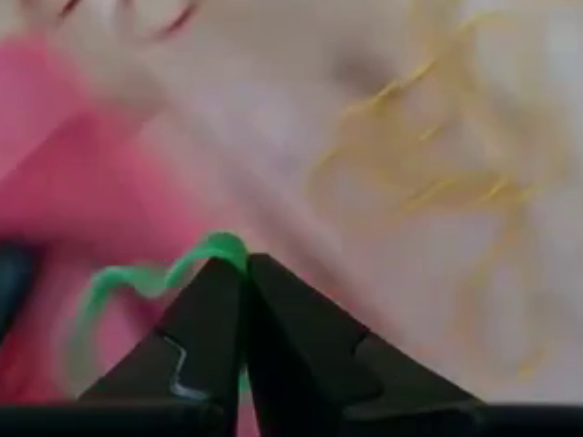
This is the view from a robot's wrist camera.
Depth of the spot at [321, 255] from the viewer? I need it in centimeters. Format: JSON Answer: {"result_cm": 26.4}
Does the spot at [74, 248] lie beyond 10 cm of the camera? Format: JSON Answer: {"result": true}
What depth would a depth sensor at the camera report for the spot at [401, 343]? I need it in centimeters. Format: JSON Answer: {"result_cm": 25.8}
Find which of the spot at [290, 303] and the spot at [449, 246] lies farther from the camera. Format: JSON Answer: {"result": "spot at [449, 246]"}
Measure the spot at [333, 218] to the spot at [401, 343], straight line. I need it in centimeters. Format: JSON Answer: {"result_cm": 5.8}
